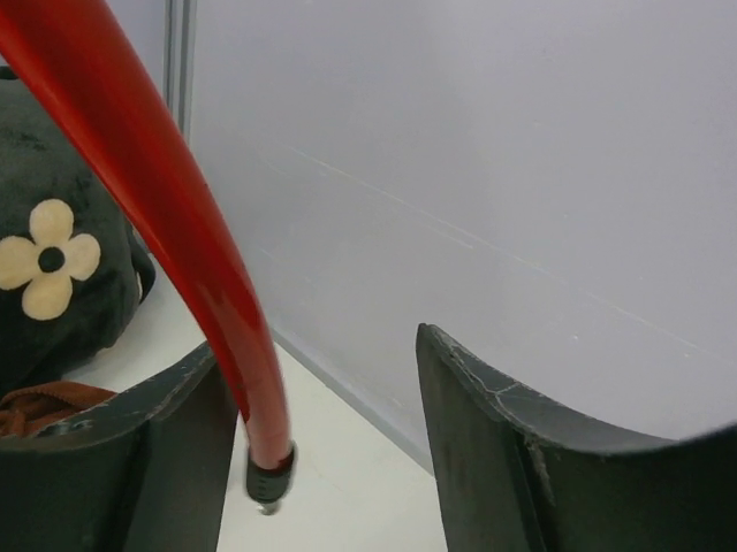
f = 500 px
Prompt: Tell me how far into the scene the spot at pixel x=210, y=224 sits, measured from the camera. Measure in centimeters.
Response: 6.9

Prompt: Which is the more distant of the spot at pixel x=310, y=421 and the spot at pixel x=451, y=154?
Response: spot at pixel x=310, y=421

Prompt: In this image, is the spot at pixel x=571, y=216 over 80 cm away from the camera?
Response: nope

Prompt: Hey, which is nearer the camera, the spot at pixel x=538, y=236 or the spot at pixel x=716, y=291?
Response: spot at pixel x=716, y=291

